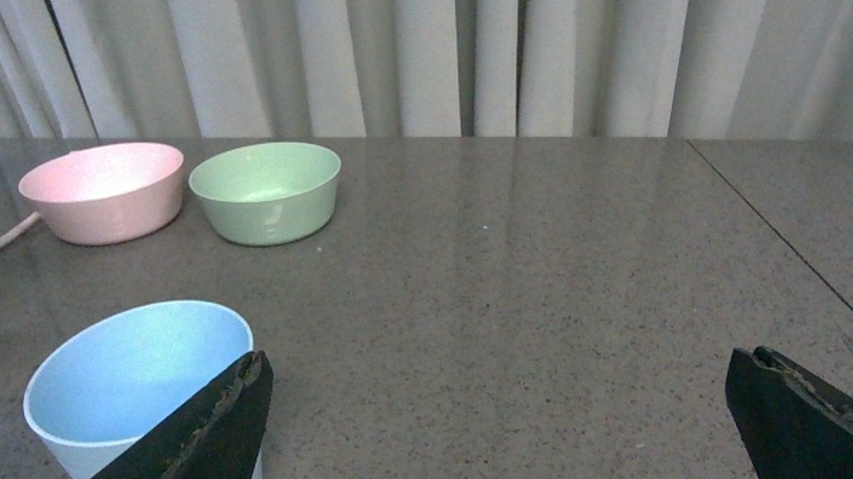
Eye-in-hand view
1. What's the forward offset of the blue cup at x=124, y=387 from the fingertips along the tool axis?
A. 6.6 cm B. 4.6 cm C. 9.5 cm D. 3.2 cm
C
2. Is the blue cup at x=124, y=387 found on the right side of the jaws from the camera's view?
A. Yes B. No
B
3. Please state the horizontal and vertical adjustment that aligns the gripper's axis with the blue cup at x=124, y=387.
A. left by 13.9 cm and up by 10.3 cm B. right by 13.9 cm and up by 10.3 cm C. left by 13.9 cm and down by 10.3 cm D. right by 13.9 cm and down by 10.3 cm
C
